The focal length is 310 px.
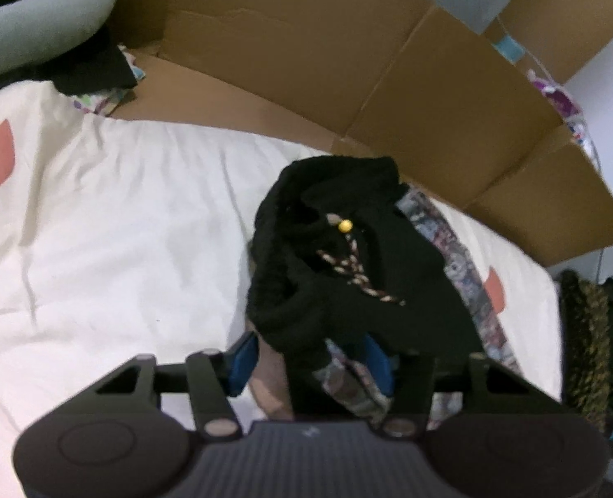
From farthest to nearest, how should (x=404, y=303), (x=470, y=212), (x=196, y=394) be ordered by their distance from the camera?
1. (x=470, y=212)
2. (x=404, y=303)
3. (x=196, y=394)

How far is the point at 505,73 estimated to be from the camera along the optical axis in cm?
23.8

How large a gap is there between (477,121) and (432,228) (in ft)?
0.484

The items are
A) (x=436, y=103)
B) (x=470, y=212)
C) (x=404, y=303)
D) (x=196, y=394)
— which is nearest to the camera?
(x=196, y=394)

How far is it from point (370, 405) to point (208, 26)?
434 mm

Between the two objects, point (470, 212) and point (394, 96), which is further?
point (470, 212)

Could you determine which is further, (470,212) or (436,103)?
(470,212)

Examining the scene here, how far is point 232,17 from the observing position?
0.938 feet

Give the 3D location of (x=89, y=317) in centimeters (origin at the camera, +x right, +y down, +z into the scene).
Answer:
(-15.6, 4.7, 17.2)

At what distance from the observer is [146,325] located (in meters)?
0.188

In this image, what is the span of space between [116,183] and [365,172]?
0.761 ft

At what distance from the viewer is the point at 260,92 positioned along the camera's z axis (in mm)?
367

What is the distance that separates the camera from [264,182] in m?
0.274

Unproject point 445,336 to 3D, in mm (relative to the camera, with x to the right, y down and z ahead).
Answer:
(134, 84, 262)

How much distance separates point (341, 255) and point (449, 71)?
9.55 inches

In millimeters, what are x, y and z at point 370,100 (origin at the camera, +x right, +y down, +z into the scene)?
(77, -181, 333)

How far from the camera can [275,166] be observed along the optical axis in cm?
28.6

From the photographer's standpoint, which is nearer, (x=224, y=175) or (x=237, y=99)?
(x=224, y=175)

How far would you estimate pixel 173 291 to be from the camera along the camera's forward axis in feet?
0.673

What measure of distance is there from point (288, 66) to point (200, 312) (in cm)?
30.3

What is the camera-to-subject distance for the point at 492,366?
0.077 metres

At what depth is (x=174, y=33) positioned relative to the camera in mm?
314

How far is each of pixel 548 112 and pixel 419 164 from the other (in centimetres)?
19.4
